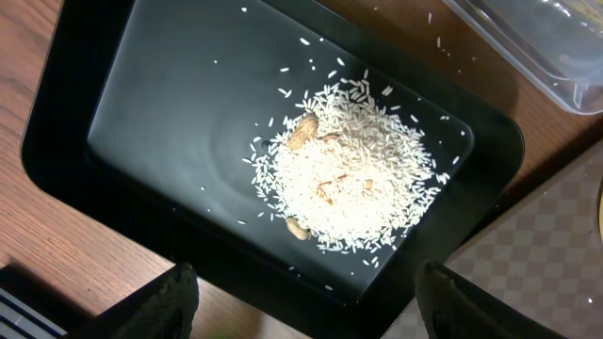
Prompt: from the fingertips, is the black tray at (179,108) under 120 millimeters away
Reply YES or NO.
Response: NO

